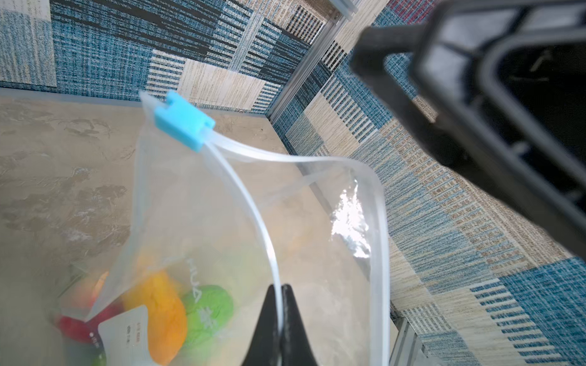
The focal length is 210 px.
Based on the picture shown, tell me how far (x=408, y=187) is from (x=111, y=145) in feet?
2.147

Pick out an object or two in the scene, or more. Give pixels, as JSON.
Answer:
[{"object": "zipper", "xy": [251, 152]}, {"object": "food", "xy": [166, 303]}, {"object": "stiff light-blue slider", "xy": [183, 123]}]

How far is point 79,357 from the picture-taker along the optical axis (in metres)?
0.221

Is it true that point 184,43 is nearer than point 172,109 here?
No

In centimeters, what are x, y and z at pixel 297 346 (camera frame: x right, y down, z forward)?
(0.1, 4.5, 6.4)

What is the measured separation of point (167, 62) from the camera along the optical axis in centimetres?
43.9

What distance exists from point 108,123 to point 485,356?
3.054ft

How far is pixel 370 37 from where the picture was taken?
9.1 cm

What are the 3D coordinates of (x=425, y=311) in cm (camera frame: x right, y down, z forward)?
(34.7, 31.6, 58.9)

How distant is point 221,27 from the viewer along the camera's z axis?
17.68 inches

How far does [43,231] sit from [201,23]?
42.4 centimetres

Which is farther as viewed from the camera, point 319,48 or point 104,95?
point 319,48

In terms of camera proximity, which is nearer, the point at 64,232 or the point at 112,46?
the point at 64,232

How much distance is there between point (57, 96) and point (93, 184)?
18.8cm

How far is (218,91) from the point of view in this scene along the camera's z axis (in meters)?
0.579

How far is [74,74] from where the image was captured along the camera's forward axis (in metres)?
0.358

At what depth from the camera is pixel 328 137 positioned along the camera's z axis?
0.680m

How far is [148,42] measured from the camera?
390 mm
